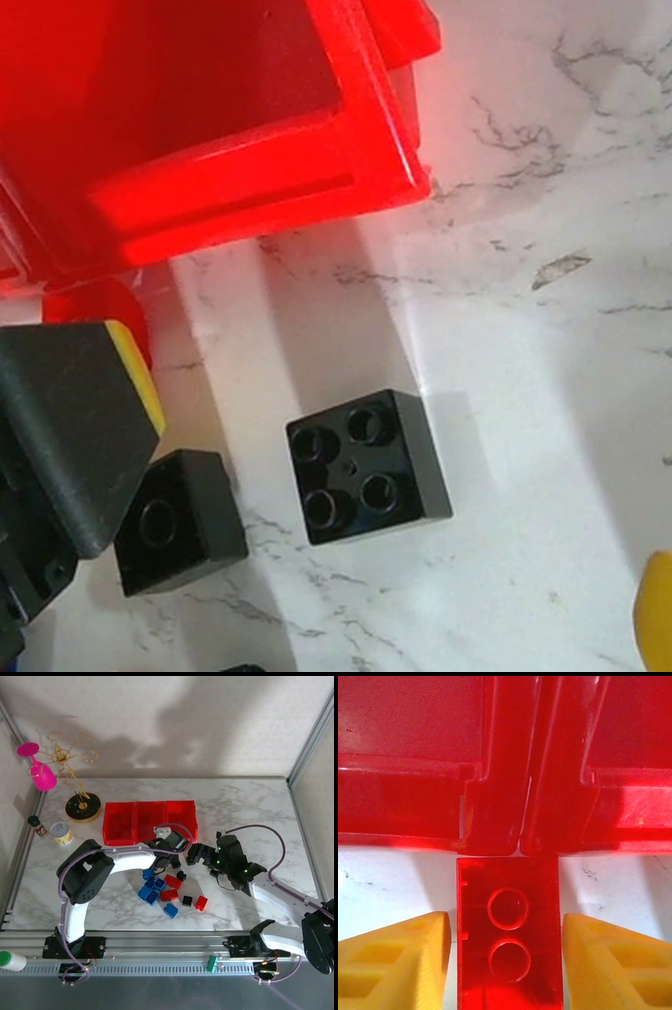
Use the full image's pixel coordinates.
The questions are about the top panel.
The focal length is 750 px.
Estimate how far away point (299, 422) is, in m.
0.192
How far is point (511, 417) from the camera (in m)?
0.183
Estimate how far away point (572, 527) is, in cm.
17.0
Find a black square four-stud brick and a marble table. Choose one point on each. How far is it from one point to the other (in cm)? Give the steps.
Black square four-stud brick: at (365, 469), depth: about 17.9 cm
Marble table: at (646, 257), depth: about 17.4 cm
Gap across the image: about 8.3 cm
Depth gap = 17.9 - 17.4 = 0.5 cm
Distance = sqrt(gap across the image^2 + depth gap^2) = sqrt(8.3^2 + 0.5^2) = 8.3 cm
